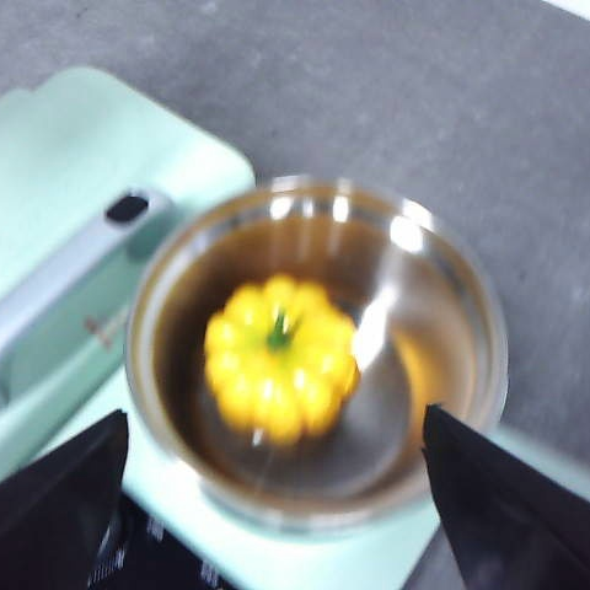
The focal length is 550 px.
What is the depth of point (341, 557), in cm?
26.9
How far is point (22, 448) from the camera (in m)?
0.278
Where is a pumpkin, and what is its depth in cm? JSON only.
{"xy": [279, 357], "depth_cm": 26.2}
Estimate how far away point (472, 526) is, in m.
0.096
